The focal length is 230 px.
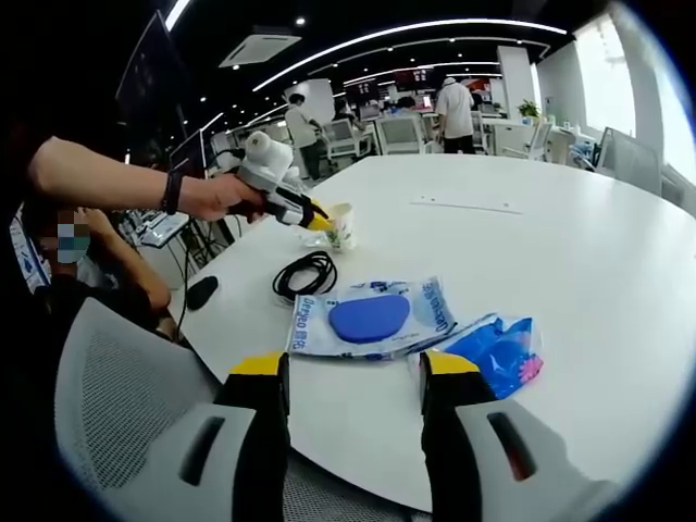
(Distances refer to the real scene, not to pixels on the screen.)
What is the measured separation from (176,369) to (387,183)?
75.4cm

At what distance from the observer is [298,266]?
1.394 feet

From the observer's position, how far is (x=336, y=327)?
0.946ft

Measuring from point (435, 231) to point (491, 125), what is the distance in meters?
2.739

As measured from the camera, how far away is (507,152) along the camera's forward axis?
2029 millimetres

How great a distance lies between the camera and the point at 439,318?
256mm

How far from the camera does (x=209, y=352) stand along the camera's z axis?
301 millimetres

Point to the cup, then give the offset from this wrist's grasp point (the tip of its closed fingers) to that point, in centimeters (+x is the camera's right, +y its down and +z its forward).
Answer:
(342,226), offset (-2.8, -11.1, 28.9)

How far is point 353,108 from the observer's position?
10.255 ft

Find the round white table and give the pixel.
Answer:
[609,250]

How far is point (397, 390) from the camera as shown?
209 millimetres

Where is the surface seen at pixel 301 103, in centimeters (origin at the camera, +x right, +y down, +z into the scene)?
(-75.8, -234.6, 289.6)

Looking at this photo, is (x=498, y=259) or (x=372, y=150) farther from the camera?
(x=372, y=150)

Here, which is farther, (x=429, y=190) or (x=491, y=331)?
(x=429, y=190)

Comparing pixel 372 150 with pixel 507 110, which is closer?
pixel 372 150

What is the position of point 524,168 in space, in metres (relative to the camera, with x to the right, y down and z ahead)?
(0.676, -0.348, 0.659)

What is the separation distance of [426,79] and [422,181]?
275.8 cm

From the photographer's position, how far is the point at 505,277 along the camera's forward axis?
0.952ft

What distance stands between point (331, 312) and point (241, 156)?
0.255 metres
